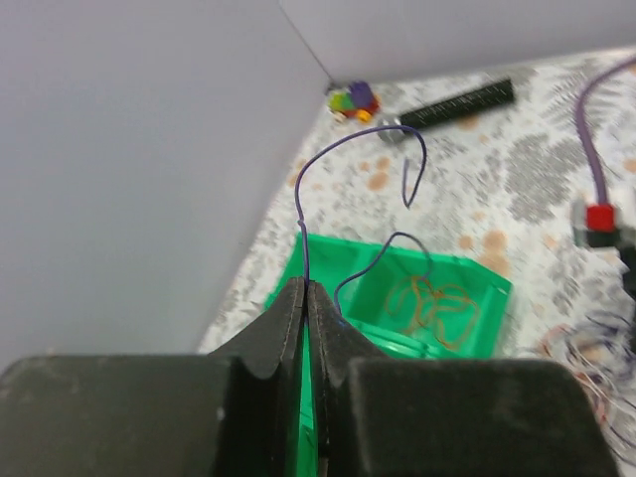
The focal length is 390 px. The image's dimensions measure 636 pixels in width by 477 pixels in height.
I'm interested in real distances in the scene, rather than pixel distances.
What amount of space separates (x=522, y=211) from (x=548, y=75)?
0.255 m

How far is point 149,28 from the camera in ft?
2.038

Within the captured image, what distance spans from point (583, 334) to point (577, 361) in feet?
0.103

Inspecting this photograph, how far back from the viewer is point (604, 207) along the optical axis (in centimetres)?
30.5

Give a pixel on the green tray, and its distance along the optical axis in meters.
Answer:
[489,312], 0.455 meters

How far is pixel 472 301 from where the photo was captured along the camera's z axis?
510 mm

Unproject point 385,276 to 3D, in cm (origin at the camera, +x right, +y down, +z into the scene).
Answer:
(10.9, 5.0, 56.7)

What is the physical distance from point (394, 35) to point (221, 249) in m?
0.543

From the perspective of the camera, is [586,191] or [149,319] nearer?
[586,191]

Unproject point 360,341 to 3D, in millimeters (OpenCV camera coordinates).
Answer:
(11, 22, 87)

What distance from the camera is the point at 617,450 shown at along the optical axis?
1.220 feet

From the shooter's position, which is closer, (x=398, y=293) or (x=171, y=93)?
(x=398, y=293)

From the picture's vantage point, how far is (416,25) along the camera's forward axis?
718 millimetres

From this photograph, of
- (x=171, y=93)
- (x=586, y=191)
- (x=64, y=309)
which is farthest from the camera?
(x=171, y=93)

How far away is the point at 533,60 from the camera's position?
676mm

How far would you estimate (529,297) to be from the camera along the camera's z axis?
478 millimetres

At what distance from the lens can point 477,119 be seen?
65.0cm

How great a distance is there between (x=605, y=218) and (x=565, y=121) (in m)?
0.336

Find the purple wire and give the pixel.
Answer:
[306, 248]
